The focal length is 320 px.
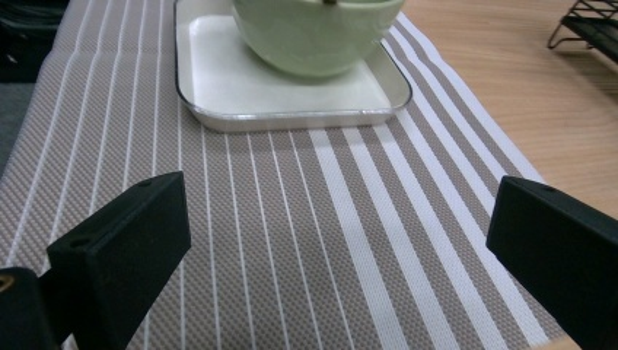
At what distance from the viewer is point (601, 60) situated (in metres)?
0.355

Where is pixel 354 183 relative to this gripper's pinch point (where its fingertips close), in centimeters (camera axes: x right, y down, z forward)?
(1.6, -0.3, 6.7)

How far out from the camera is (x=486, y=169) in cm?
20.7

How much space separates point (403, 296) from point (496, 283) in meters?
0.052

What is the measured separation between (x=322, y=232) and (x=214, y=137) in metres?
0.083

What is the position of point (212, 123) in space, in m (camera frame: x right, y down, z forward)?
(-0.055, -0.029, 0.177)

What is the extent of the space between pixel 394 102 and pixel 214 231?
0.152 meters

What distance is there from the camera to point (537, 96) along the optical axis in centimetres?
28.0

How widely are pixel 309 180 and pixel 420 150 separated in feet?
0.266

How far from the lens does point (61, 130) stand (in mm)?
169

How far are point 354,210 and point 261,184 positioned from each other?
0.052 meters

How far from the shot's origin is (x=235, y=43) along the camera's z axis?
24.4cm

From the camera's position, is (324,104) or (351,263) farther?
(324,104)

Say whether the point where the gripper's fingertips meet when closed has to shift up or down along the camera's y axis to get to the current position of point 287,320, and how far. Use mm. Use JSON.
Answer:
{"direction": "down", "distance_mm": 52}

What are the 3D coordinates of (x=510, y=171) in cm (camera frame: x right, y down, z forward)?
(13.5, -0.3, 21.0)

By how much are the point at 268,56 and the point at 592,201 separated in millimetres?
233

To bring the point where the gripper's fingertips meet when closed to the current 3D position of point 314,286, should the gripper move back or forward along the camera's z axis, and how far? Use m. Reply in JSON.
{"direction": "forward", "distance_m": 0.027}

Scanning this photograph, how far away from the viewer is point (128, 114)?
0.604ft

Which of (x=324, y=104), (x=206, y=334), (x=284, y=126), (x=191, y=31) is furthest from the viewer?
(x=191, y=31)

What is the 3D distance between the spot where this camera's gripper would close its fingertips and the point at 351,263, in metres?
0.051

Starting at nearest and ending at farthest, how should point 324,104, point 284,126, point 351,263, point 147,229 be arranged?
point 147,229, point 351,263, point 284,126, point 324,104

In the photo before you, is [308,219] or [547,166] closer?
[308,219]

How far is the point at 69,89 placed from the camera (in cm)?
18.8

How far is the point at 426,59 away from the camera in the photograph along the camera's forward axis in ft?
0.937

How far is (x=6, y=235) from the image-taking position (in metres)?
0.133

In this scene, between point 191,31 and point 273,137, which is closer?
point 273,137

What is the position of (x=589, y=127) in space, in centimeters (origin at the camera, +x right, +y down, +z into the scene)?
(23.5, -4.0, 26.3)
